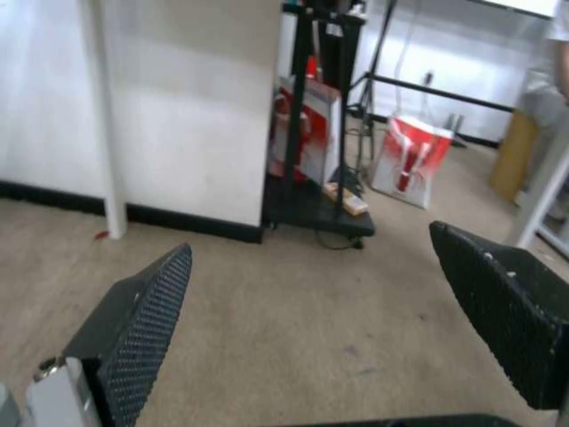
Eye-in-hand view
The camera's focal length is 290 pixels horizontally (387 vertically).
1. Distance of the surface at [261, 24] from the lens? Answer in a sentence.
The surface at [261, 24] lies at roughly 741 mm from the camera.
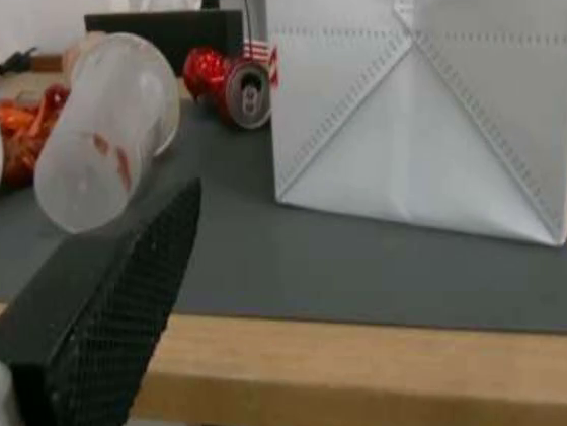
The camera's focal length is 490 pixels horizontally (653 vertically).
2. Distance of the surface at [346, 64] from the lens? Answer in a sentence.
The surface at [346, 64] lies at roughly 307 mm from the camera.
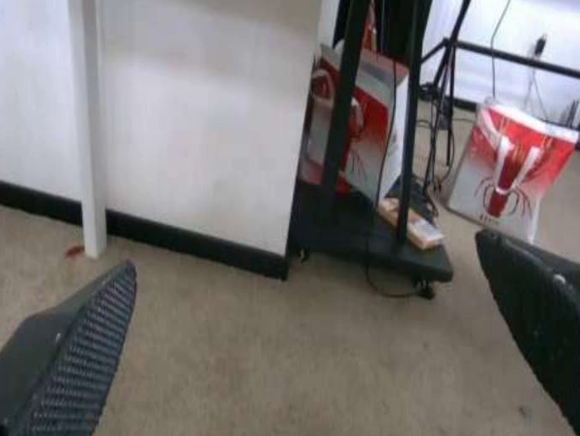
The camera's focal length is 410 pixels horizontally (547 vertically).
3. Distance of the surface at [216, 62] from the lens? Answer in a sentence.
The surface at [216, 62] lies at roughly 822 mm from the camera.
